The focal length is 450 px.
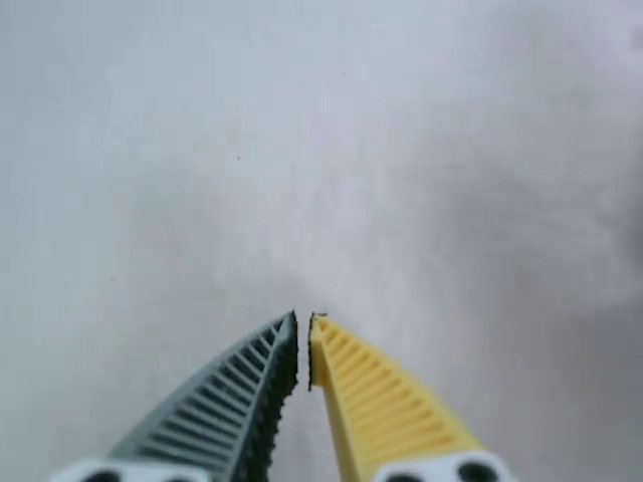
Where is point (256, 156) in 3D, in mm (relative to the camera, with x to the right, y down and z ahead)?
(-32, -42, 223)

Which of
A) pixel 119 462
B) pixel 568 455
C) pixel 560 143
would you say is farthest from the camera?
pixel 560 143

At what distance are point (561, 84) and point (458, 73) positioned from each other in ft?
0.162

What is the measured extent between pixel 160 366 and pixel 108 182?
9.7cm

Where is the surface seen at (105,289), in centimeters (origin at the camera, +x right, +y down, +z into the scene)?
(-9.4, 2.1, 19.9)

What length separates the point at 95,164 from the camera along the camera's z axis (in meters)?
0.228

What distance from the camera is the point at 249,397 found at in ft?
0.313

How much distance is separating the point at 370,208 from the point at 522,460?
11.3 cm

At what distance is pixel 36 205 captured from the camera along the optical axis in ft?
0.724

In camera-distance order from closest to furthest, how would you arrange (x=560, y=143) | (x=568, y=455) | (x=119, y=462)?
(x=119, y=462), (x=568, y=455), (x=560, y=143)

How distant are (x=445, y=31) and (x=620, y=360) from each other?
0.595ft

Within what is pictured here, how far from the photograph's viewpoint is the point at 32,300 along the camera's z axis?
19.9cm

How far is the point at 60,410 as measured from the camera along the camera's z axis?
0.178 meters

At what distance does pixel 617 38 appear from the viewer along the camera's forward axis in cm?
23.4

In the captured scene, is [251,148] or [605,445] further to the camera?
[251,148]

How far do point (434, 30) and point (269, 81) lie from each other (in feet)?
0.308

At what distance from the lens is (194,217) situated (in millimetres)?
210

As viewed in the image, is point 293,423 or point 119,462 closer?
point 119,462

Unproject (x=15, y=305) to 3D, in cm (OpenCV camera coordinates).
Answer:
(-13.3, 2.8, 19.9)

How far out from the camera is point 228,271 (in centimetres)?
19.8

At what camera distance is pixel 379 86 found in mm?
235

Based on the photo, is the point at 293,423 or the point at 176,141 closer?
the point at 293,423

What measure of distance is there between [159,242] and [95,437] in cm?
8.2
